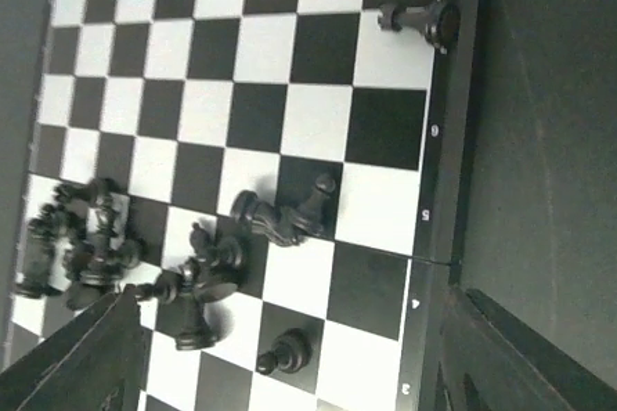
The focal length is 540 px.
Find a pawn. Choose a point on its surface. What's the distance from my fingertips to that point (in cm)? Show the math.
Where the fingertips would meet: pixel (292, 318), depth: about 9.6 cm
Pawn: pixel (289, 353), depth: about 22.5 cm
Ahead = object depth - fingertip depth = 22.5 - 9.6 = 12.9 cm
Right of the fingertips: about 0.3 cm
Down from the fingertips: about 6.0 cm
Straight-line distance = sqrt(ahead^2 + right^2 + down^2) = sqrt(12.9^2 + 0.3^2 + 6.0^2) = 14.2 cm
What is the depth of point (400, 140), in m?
0.210
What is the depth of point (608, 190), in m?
0.182
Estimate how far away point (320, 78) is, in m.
0.233
